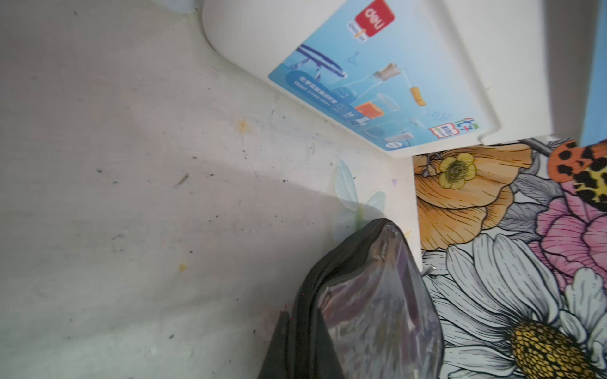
- Taking 1.7in as the threshold, is the spot at (56, 291) beyond it from the camera? Yes or no?
= yes
- Distance of the spot at (56, 291) relative to the spot at (425, 234)? Answer in inches.
= 20
- Relative to the camera, is the spot at (260, 102) nearer than the spot at (217, 340)? Yes or no?
= no
- Is the distance from the camera to the spot at (419, 152) smaller than the distance from the camera to the spot at (425, 234)? Yes or no?
= yes
- Depth to the spot at (449, 130), please. Answer in inches.
= 8
- At what distance from the camera does the spot at (291, 30) appear? Answer in inches.
= 5
- If you measured straight from the spot at (260, 102) to the spot at (419, 152) with a ruler, what would you get? Answer in inches.
= 8
